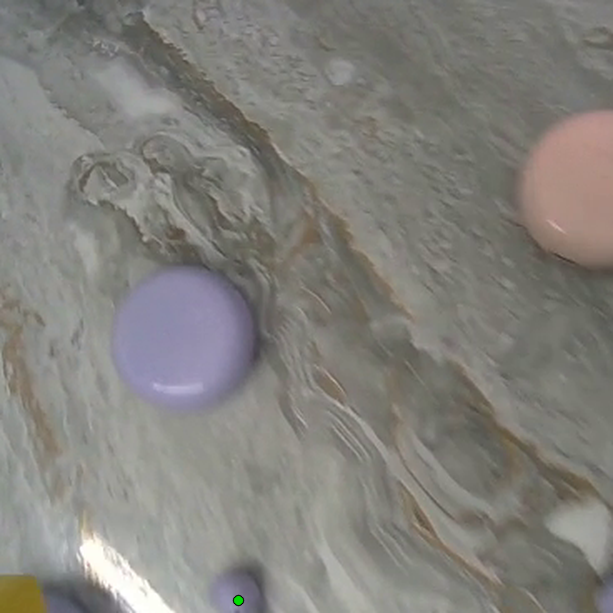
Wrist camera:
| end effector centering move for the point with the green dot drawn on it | 3.5 cm to the left, 9.1 cm down. |
